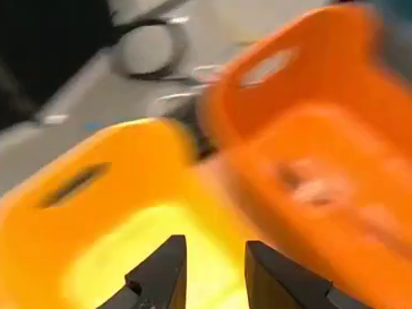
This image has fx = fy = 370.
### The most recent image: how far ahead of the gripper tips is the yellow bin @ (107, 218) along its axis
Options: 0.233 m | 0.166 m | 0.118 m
0.233 m

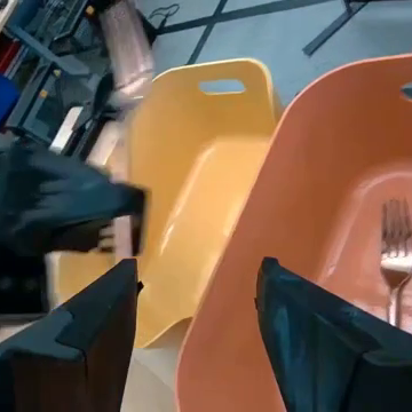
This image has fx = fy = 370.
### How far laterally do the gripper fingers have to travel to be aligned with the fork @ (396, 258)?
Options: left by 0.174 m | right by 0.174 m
right by 0.174 m

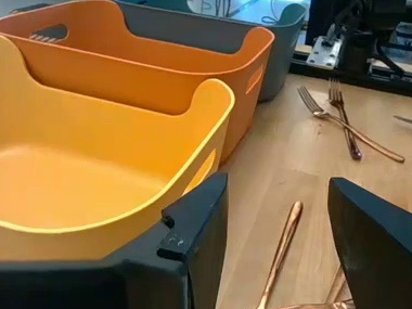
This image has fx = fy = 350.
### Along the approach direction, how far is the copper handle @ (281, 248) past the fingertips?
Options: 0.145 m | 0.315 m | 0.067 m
0.145 m

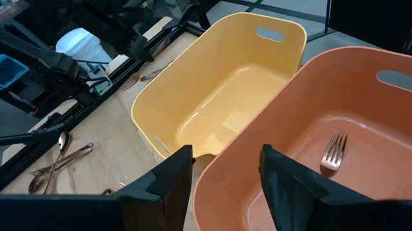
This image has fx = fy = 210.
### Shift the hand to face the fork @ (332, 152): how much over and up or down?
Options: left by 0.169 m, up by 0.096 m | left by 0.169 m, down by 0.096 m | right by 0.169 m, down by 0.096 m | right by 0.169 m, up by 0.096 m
right by 0.169 m, down by 0.096 m

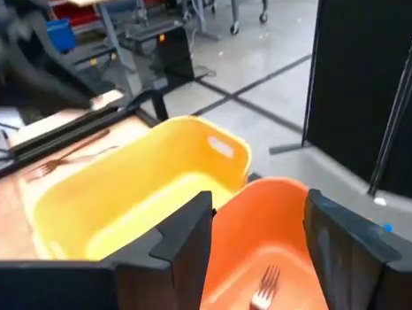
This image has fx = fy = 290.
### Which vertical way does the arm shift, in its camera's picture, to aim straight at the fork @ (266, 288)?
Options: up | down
down

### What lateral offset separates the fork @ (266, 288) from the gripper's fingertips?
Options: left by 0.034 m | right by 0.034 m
right by 0.034 m

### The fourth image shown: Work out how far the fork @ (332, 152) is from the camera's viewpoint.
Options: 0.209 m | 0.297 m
0.297 m

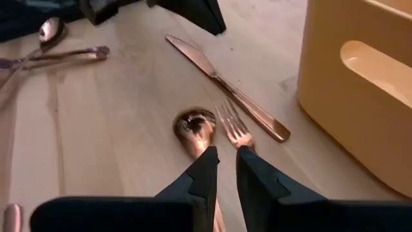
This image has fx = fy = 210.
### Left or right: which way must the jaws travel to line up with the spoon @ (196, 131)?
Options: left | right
left

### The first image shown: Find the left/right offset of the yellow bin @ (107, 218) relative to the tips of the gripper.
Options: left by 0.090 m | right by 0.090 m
left by 0.090 m

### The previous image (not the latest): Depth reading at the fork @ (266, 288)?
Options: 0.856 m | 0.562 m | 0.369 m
0.369 m

